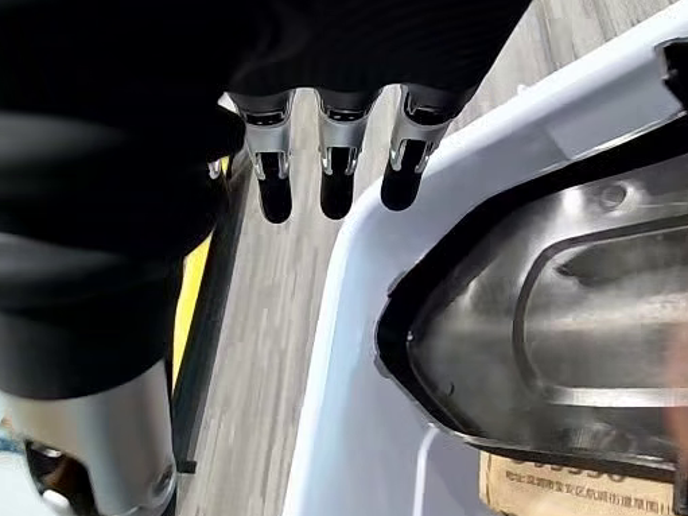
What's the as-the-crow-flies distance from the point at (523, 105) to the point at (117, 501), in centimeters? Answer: 21.6 centimeters
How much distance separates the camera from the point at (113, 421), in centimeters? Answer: 6.3 centimeters
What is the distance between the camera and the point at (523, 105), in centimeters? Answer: 20.8 centimeters
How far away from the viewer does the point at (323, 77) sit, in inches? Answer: 3.3 inches
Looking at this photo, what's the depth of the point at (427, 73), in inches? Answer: 3.3 inches
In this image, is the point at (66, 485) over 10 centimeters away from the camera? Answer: no
